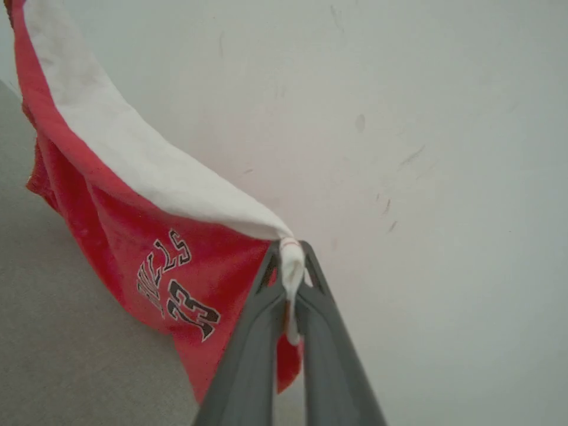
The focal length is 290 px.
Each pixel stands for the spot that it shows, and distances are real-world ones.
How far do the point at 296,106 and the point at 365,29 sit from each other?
99mm

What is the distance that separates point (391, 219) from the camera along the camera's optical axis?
30.5cm

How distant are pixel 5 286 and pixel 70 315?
5.7 cm

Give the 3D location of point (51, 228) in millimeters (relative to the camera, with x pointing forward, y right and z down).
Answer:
(314, -253, 17)

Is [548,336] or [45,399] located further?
[548,336]

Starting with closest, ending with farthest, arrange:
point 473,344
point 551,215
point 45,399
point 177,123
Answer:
point 45,399 → point 551,215 → point 473,344 → point 177,123

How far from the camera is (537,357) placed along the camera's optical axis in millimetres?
272

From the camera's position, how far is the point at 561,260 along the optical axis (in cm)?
24.7

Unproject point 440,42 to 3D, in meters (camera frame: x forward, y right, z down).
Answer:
(0.251, 0.139, -0.151)

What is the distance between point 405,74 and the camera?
0.268m

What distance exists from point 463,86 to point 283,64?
18.0 centimetres

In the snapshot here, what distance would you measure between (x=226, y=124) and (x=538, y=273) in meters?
0.365

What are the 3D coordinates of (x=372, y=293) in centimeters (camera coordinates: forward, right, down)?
(33.5, 10.2, 9.3)

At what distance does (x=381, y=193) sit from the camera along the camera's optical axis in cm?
30.3

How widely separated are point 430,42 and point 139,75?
0.367 metres

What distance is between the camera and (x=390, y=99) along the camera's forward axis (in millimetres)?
278

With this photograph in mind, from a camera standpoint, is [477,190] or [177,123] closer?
[477,190]

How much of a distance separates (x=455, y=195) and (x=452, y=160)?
3.4cm

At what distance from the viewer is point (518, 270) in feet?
0.866

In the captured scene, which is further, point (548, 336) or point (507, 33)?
point (548, 336)

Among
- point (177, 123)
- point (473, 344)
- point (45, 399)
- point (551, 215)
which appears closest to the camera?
point (45, 399)

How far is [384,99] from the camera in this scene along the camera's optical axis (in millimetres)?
281

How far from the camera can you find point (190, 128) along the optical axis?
388mm
